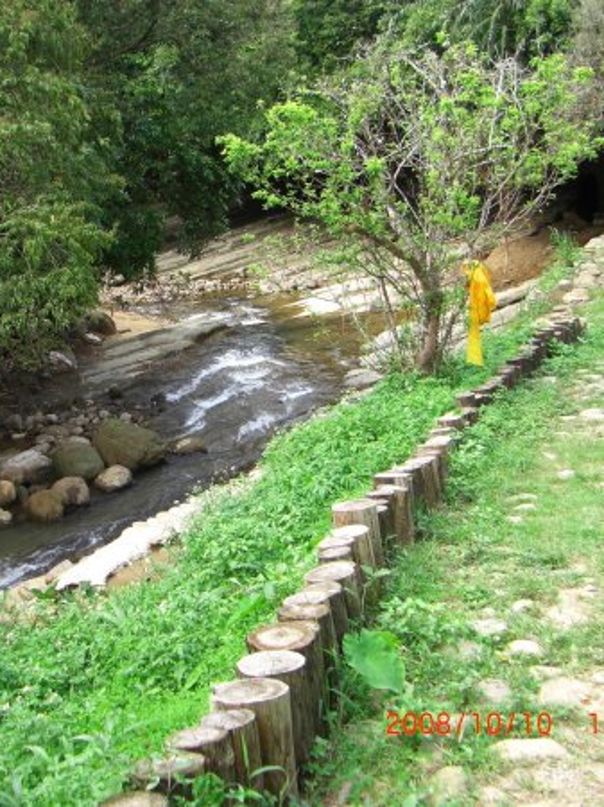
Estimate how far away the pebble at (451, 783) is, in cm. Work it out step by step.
Edges: (448, 765), (448, 803)
Real size ≈ 14.7 cm
Size in pixels = 803 - 765 = 38 px
Focal length ≈ 900 px
Distance from the camera = focal length × real size / size in pixels = 900 × 14.7 / 38 = 348.2 cm
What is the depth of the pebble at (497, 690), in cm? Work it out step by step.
Edges: (478, 691), (512, 691)
Real size ≈ 15.1 cm
Size in pixels = 512 - 478 = 34 px
Distance from the camera = focal length × real size / size in pixels = 900 × 15.1 / 34 = 399.7 cm
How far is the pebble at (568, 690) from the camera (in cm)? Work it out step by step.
Edges: (538, 690), (590, 694)
Real size ≈ 22.7 cm
Size in pixels = √((590 - 538)² + (694 - 690)²) = 52 px
Distance from the camera = focal length × real size / size in pixels = 900 × 22.7 / 52 = 392.9 cm
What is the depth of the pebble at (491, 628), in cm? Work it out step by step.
Edges: (471, 628), (506, 626)
Real size ≈ 17.6 cm
Size in pixels = √((506 - 471)² + (628 - 626)²) = 35 px
Distance from the camera = focal length × real size / size in pixels = 900 × 17.6 / 35 = 452.6 cm
